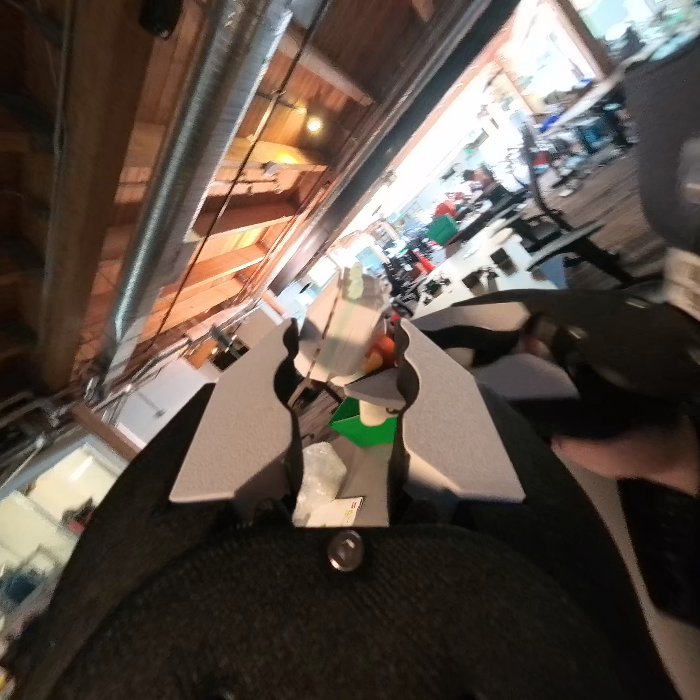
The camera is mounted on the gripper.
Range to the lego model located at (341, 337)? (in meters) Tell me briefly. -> The camera sees the lego model located at (341, 337) at a depth of 0.13 m.
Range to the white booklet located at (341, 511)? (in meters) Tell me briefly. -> The camera sees the white booklet located at (341, 511) at a depth of 0.59 m.
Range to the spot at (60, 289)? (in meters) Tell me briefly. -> The camera sees the spot at (60, 289) at a depth of 2.79 m.
